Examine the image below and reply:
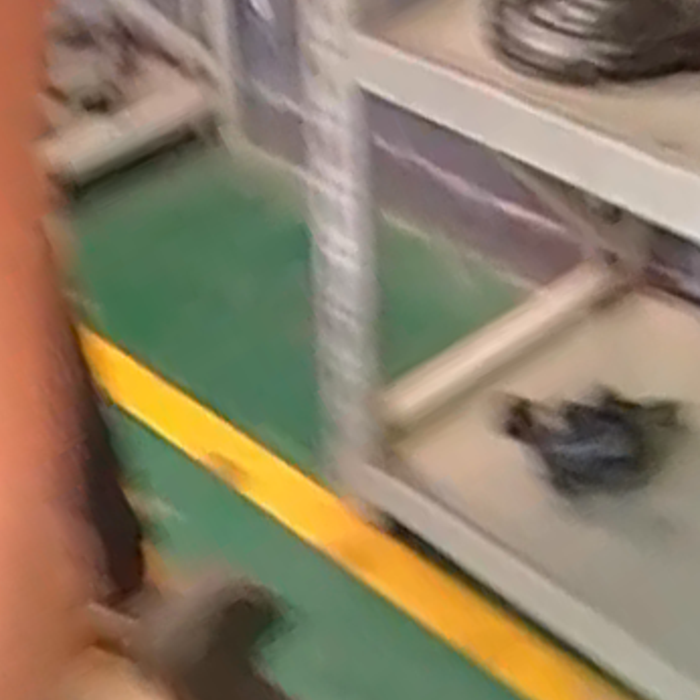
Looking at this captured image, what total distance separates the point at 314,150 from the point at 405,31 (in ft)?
0.830

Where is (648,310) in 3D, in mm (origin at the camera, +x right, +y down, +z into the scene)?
(486, -64, 2192)

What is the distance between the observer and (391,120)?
2.346m

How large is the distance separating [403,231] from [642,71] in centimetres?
110.1

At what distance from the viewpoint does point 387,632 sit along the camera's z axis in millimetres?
1809

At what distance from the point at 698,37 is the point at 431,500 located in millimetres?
751

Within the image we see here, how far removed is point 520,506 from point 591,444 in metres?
0.127

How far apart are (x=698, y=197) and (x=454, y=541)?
0.746 metres

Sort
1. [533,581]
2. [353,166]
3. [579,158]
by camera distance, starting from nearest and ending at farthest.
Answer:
1. [579,158]
2. [353,166]
3. [533,581]

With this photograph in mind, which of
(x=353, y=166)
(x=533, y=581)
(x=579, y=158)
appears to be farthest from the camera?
(x=533, y=581)

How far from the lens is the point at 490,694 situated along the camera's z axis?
1725 mm

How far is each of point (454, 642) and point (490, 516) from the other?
0.561ft

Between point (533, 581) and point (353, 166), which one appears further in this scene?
point (533, 581)

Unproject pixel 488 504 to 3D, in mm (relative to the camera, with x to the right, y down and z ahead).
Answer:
(187, 208, 1817)

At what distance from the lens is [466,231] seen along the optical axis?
2405 millimetres

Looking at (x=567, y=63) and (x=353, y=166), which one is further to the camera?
(x=353, y=166)

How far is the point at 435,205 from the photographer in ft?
7.903

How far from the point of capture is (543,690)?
1.697 meters

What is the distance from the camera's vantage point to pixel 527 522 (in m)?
1.786

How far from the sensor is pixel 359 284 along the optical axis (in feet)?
5.503

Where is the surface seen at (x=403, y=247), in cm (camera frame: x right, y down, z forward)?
(9.7, -18.3, 242.5)

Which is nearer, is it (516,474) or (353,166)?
(353,166)

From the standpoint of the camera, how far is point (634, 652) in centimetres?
164.6
